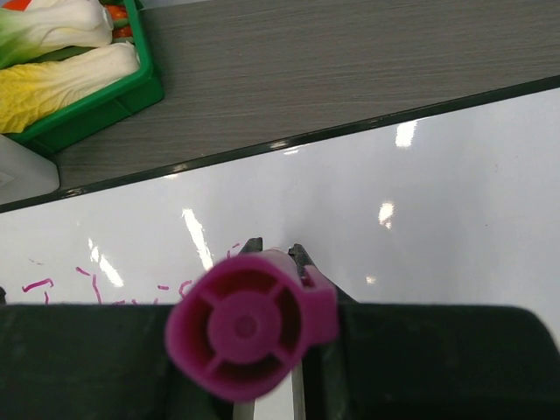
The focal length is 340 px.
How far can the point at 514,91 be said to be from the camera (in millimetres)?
161

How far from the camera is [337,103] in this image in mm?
407

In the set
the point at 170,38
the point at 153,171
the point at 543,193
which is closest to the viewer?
the point at 543,193

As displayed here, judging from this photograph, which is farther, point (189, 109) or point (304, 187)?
point (189, 109)

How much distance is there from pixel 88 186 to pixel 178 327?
0.204 m

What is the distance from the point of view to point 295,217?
0.633ft

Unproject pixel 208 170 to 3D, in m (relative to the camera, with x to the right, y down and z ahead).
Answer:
(-0.041, -0.022, 0.195)

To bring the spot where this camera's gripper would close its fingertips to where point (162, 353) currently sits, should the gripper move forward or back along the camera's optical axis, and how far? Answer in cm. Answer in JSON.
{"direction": "back", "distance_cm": 11.5}

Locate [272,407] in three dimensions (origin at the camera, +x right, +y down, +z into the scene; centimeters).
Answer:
(-0.6, 12.8, 22.0)

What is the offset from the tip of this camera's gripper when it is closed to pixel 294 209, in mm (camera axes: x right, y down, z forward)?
(10, -18, 42)

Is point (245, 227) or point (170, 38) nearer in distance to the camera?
point (245, 227)

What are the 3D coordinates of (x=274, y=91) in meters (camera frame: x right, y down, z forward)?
(-0.009, -0.150, 0.433)

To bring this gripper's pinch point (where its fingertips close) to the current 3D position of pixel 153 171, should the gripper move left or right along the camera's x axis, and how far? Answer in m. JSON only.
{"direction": "left", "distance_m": 0.073}

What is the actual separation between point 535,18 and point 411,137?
0.357 m

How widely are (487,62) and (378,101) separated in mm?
128

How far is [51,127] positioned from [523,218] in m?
0.489

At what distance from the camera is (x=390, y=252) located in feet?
0.617

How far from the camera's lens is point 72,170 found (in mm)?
464

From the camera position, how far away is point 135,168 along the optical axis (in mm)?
441

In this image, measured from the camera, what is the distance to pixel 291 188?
0.190m

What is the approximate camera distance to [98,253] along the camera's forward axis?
8.59 inches

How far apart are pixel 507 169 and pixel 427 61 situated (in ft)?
0.928

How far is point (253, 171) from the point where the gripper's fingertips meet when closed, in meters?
0.058

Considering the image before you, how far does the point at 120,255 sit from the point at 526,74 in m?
0.432

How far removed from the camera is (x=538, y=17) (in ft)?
1.268

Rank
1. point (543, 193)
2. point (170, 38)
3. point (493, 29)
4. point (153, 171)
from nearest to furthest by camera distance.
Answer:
point (543, 193) < point (153, 171) < point (493, 29) < point (170, 38)
